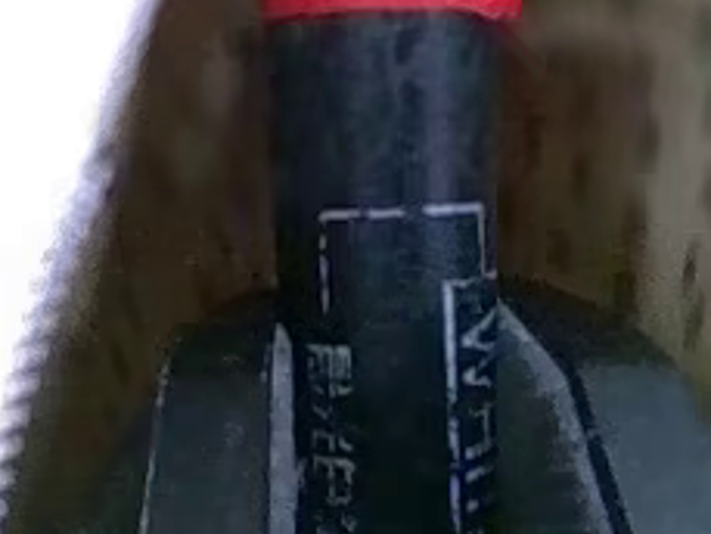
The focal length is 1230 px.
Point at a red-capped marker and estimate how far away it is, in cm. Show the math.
Position in the image: (386, 166)
Edges: (277, 270), (495, 270)
Size in pixels = 495 - 277 = 218 px
True size: about 1.6 cm
Depth = focal length * true size / size in pixels = 1230 * 1.6 / 218 = 9.0 cm
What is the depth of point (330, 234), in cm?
8.8
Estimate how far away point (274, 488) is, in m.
0.07
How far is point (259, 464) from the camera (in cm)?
7.1
